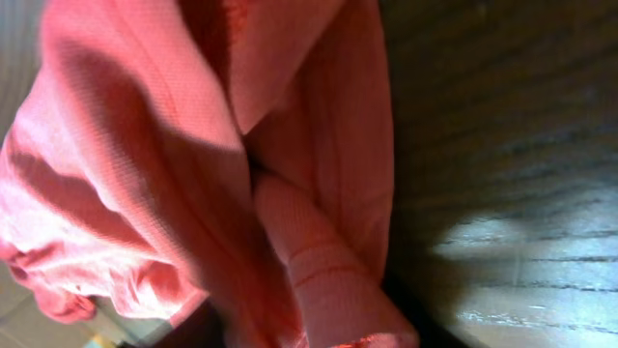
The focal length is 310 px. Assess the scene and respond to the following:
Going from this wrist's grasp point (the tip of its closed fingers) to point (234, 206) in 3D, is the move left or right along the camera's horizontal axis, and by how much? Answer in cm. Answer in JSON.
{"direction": "left", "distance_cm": 1.8}

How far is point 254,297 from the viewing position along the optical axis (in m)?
0.077

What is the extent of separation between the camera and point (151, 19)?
61 mm

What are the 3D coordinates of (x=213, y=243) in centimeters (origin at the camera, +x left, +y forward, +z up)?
(2.3, 7.8, -1.8)

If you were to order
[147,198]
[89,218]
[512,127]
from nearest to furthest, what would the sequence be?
[512,127]
[147,198]
[89,218]

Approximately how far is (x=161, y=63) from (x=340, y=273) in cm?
5.7

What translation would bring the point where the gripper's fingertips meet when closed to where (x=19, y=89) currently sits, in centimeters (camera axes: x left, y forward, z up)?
(13.1, 4.7, 7.3)

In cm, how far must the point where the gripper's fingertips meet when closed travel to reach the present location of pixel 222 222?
3.4

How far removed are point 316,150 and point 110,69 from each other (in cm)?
4.9

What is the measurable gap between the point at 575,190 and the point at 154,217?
0.284 ft

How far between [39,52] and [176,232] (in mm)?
97

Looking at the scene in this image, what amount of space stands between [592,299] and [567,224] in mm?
21

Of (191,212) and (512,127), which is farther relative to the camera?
(191,212)

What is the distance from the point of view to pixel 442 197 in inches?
2.72

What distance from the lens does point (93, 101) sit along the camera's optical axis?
0.232ft

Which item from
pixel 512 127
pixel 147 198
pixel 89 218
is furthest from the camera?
pixel 89 218

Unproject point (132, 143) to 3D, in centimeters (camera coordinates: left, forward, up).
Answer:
(4.0, 7.2, 0.7)

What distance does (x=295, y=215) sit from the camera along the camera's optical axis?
0.073 metres

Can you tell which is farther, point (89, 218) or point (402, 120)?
point (89, 218)

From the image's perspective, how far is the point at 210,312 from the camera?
0.211 ft

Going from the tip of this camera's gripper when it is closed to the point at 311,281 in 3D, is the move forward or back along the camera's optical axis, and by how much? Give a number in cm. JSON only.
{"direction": "back", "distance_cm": 3.0}

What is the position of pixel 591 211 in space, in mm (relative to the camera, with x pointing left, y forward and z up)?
(-51, 55, -7)

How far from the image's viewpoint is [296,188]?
0.254ft

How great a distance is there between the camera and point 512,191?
0.061m

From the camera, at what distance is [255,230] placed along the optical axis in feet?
0.268

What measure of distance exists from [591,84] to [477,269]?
48mm
